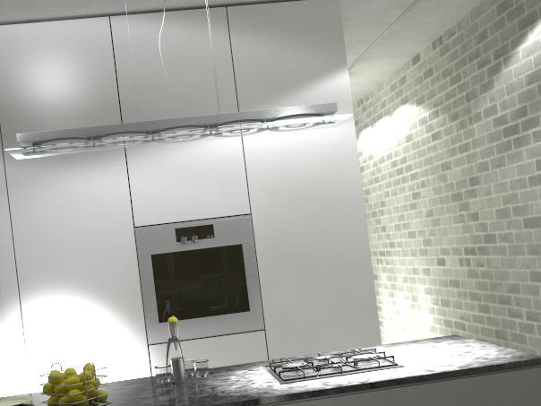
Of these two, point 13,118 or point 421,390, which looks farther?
point 13,118

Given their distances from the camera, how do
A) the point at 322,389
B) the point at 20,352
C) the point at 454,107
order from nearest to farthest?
the point at 322,389
the point at 20,352
the point at 454,107

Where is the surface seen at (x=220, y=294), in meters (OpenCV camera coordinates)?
(-0.30, 0.54, 4.71)

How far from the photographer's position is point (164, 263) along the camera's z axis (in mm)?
4675

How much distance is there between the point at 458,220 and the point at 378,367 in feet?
11.3

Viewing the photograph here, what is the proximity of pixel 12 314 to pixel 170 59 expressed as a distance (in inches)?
69.3

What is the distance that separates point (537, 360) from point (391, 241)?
5.22 m

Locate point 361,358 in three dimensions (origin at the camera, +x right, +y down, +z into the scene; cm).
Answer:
(38, 64, 328)

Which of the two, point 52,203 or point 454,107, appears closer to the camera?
point 52,203

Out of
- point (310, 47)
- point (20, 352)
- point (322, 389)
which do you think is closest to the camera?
point (322, 389)

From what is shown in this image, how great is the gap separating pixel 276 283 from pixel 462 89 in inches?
90.0

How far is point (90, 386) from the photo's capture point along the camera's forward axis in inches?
119

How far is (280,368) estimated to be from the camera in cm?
337

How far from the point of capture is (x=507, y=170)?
212 inches

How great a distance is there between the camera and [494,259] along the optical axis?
5733 mm

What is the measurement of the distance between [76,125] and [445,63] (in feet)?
9.97

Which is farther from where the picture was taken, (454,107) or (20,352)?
(454,107)

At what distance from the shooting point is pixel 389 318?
28.1ft

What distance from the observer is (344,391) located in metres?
2.86

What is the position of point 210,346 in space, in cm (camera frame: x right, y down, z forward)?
(-36, 85, 468)

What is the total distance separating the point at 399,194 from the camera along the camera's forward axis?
306 inches

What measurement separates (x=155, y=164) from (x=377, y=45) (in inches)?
98.4

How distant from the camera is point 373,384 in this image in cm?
288
